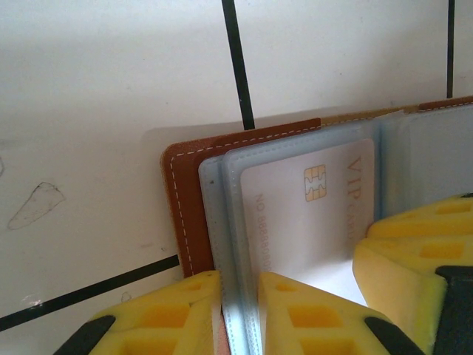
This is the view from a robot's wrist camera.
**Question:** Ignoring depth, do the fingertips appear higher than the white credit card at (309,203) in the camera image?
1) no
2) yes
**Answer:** 1)

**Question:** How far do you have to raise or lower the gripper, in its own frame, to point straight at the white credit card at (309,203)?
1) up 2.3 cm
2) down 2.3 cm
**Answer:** 1)

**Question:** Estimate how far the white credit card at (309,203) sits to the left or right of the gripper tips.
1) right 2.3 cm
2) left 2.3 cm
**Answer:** 1)

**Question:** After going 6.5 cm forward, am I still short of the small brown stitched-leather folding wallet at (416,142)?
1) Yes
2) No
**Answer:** 2)

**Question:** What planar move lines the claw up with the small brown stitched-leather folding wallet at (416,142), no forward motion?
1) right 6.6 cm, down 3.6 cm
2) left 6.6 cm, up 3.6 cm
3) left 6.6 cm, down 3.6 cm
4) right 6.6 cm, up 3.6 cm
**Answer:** 4)

